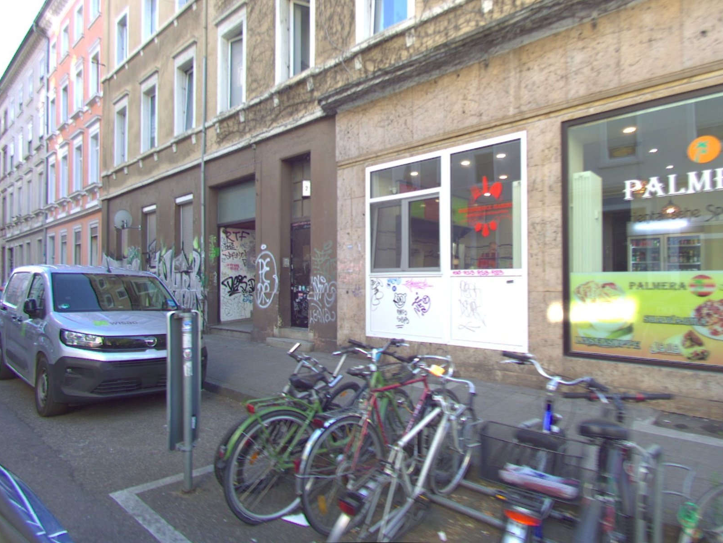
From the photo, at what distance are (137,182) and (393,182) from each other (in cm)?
1068

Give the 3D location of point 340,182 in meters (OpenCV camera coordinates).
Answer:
(-0.38, -1.55, 8.06)

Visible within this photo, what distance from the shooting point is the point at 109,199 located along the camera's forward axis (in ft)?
56.0

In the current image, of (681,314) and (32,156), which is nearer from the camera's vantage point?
(681,314)

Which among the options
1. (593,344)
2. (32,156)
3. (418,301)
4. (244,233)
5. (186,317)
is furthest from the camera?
(32,156)

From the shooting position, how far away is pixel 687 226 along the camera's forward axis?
772 cm

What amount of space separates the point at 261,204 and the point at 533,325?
653 centimetres

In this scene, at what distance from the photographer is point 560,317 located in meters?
5.32

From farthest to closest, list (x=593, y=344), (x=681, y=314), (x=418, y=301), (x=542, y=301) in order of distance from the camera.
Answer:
(x=418, y=301), (x=542, y=301), (x=593, y=344), (x=681, y=314)

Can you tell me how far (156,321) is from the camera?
18.9ft

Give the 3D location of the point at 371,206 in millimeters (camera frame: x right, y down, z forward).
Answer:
(168, -1066, 7545)

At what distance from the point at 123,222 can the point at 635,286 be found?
47.7 feet

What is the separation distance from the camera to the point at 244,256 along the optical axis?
40.7 ft

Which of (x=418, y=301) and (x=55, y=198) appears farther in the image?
(x=55, y=198)

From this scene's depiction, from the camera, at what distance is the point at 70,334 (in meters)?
5.16

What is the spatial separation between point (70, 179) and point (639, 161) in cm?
2243

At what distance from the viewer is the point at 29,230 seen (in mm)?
26100

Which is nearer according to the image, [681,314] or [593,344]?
[681,314]

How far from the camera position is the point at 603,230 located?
5501 mm

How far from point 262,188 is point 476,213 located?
5479 millimetres

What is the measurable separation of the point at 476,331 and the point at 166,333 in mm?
3990

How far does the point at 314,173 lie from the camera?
10.4m

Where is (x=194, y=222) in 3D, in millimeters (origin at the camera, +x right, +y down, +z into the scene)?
(-4418, -1269, 12172)
